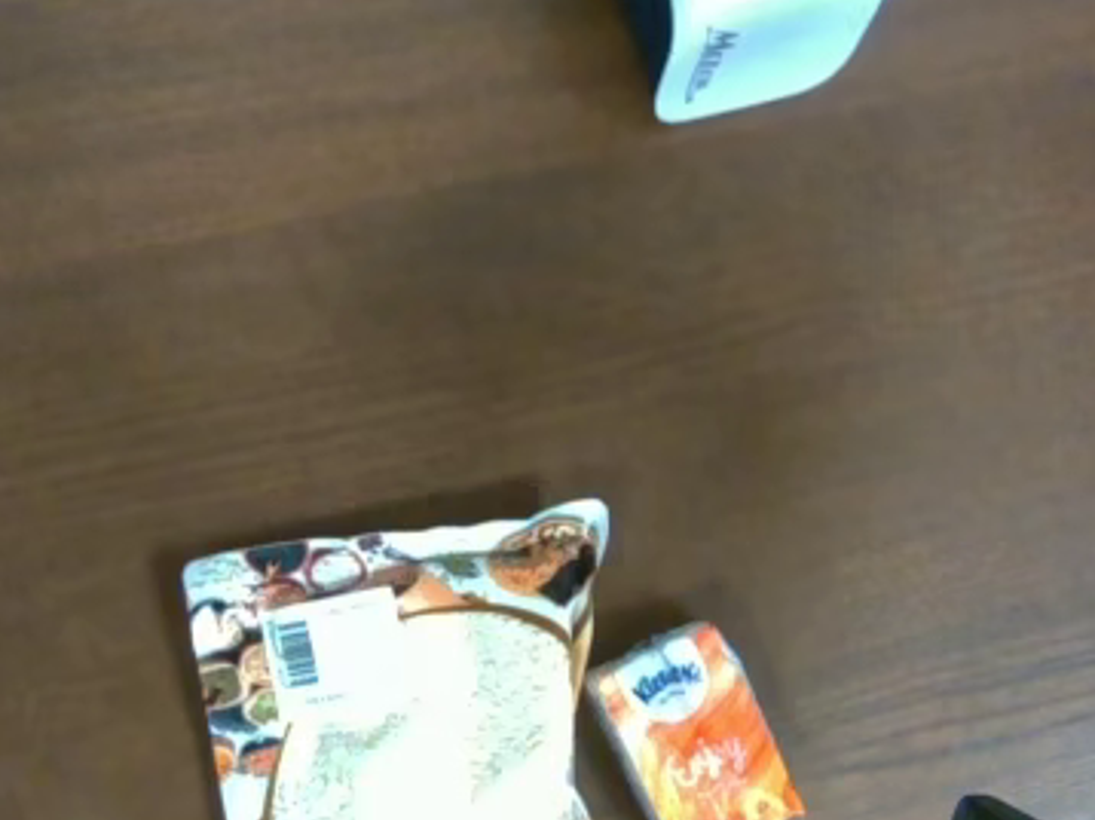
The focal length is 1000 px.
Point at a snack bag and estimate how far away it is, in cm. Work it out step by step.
Pixel: (674, 699)
Edges: (631, 775), (760, 711)
Size in pixels = √((760 − 631)² + (775 − 711)²) = 144 px
True size ≈ 5.1 cm
Depth = focal length × true size / size in pixels = 1000 × 5.1 / 144 = 35.4 cm
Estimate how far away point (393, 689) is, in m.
0.35
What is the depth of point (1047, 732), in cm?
39.1
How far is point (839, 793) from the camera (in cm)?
37.9
